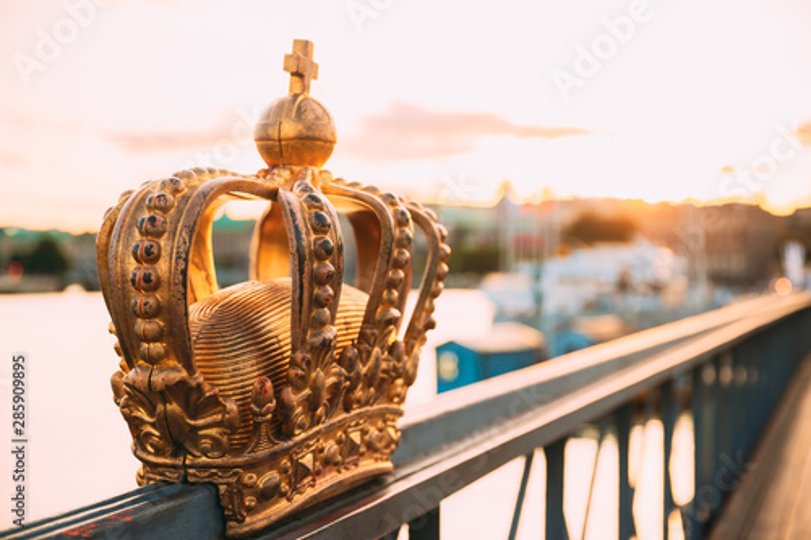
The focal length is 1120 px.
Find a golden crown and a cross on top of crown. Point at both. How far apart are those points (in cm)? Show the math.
Golden crown: pixel (268, 333), depth ≈ 136.1 cm
Cross on top of crown: pixel (300, 67), depth ≈ 153.8 cm
Difference across the image ≈ 35.6 cm
Depth difference = 153.8 - 136.1 = 17.7 cm
Straight-line distance = √(difference across the image² + depth difference²) = √(35.6² + 17.7²) = 39.8 cm
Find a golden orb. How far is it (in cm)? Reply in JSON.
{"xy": [296, 132], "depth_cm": 150.2}
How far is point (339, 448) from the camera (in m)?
1.516
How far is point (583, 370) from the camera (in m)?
2.225
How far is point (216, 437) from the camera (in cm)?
131.4
